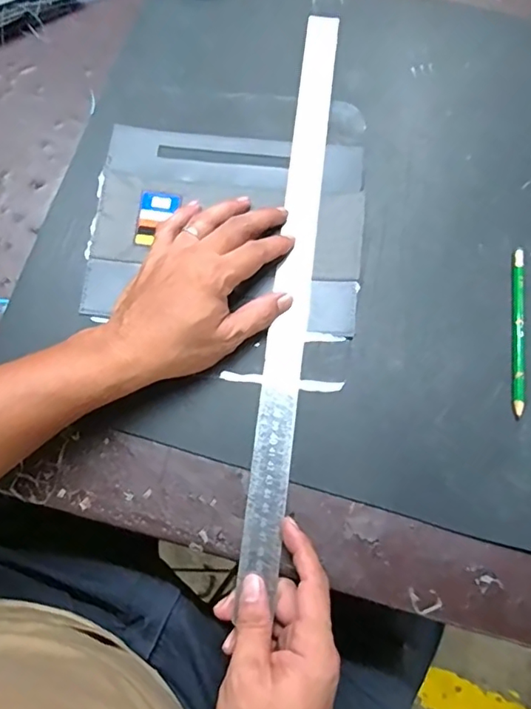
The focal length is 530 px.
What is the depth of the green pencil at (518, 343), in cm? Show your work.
Edge pixels: (518, 248), (518, 418)
True size parallel to the image plane: about 13.2 cm
Size in the image = 418 - 248 = 170 px
Distance from the camera = focal length * true size / size in the image = 530 * 13.2 / 170 = 41.2 cm
